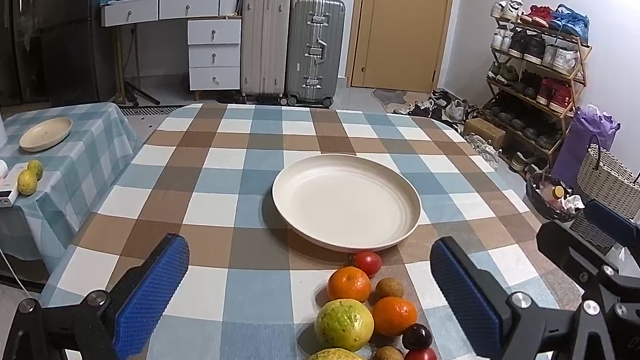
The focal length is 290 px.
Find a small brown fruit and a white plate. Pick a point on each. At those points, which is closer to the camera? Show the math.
Small brown fruit: pixel (388, 358), depth ≈ 21.5 cm
White plate: pixel (346, 202), depth ≈ 45.7 cm
Comparison: 21.5 < 45.7
Answer: small brown fruit
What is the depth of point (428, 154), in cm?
64.2
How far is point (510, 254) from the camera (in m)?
0.370
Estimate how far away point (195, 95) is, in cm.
222.5
